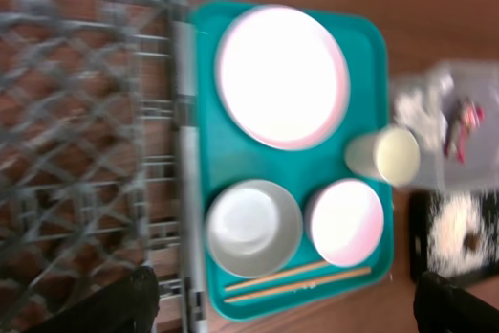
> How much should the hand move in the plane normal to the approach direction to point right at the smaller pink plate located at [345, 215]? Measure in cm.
right by 8.6 cm, down by 19.1 cm
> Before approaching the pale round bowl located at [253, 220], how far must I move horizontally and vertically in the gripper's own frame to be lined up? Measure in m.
left by 0.046 m, down by 0.171 m
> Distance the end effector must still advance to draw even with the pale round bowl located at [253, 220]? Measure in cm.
27.9 cm
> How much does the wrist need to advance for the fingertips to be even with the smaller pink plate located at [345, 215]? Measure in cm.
32.1 cm
